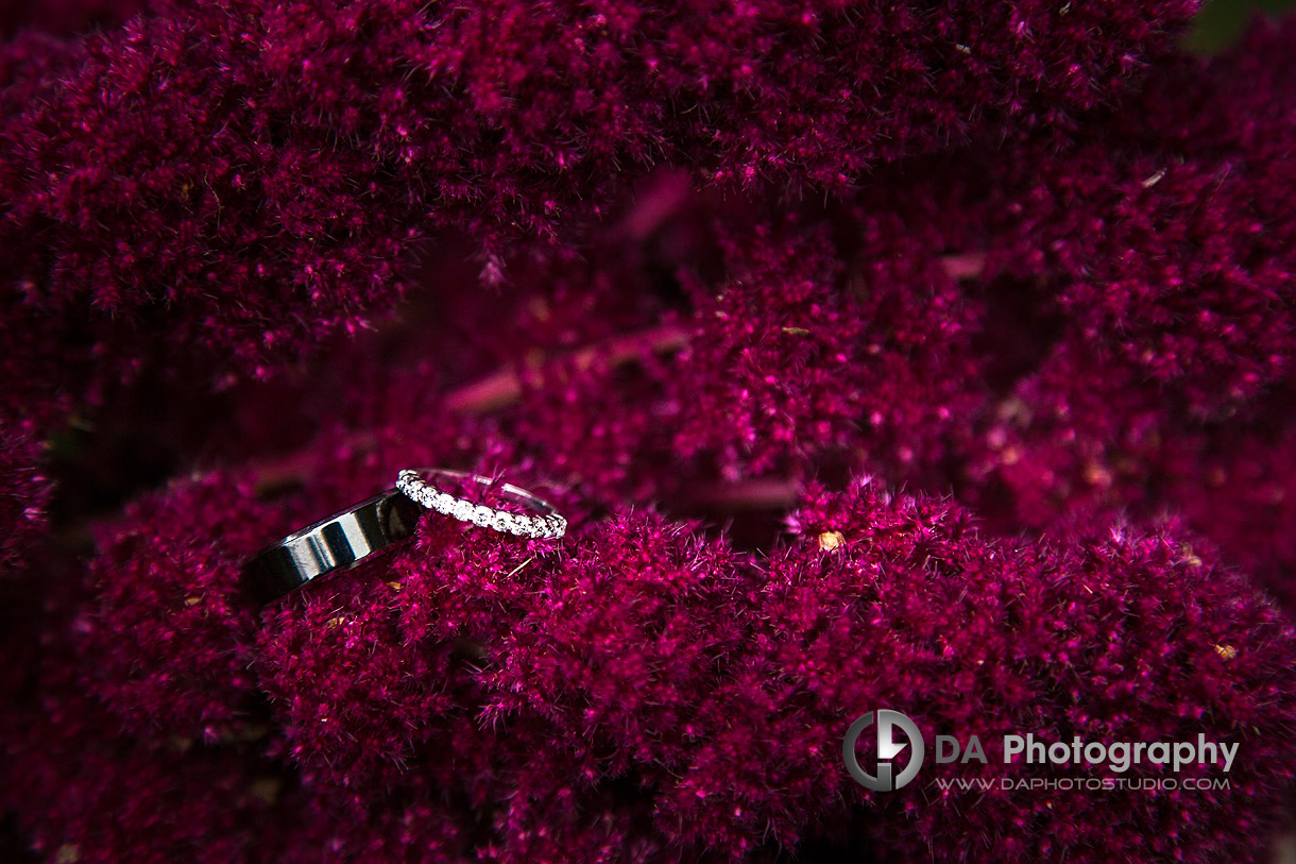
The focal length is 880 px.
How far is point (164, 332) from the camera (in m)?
0.111
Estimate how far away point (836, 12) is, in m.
0.094
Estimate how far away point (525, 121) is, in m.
0.095
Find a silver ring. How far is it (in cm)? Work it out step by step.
Position in the image: (330, 545)
Edges: (243, 586), (415, 506)
Size in pixels = √((415 - 243)² + (586 - 506)²) = 190 px
True size ≈ 2.1 cm
Distance from the camera = focal length · true size / size in pixels = 880 · 2.1 / 190 = 9.7 cm
